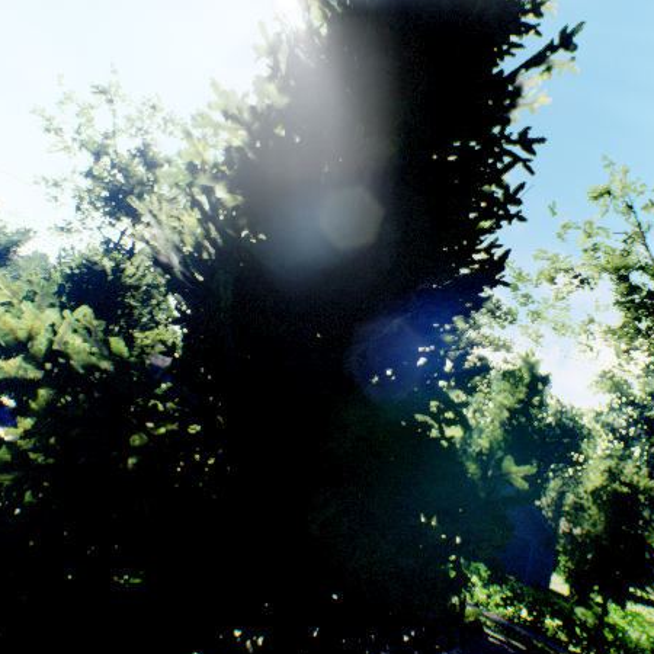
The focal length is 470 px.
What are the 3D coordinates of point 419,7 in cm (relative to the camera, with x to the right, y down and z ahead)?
(128, -442, 591)

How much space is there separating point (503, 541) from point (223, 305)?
2978 millimetres

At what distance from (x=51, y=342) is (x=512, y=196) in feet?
18.5

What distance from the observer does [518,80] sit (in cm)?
732

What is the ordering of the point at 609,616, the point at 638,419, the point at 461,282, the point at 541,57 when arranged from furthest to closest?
the point at 638,419
the point at 609,616
the point at 541,57
the point at 461,282

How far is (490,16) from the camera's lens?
5.66 metres

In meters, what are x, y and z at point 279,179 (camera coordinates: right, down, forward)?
(-0.47, -1.53, 4.71)

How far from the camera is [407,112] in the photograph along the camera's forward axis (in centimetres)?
485

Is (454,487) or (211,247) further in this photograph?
(211,247)

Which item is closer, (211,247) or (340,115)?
(340,115)

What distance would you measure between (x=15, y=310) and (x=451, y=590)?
15.8 ft

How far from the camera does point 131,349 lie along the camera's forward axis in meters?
14.8

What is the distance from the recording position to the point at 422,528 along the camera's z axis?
176 inches

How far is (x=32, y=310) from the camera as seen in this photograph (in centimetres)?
396

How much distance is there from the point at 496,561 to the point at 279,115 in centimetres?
458

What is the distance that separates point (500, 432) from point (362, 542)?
6211 centimetres

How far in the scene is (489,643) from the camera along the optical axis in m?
15.6

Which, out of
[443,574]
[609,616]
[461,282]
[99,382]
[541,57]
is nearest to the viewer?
[443,574]

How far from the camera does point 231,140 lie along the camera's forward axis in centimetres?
664

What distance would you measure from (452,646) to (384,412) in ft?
11.2

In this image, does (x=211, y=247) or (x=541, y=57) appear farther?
(x=541, y=57)

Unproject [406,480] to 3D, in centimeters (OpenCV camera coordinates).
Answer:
(80, 147, 468)

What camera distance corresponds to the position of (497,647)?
15.5 metres
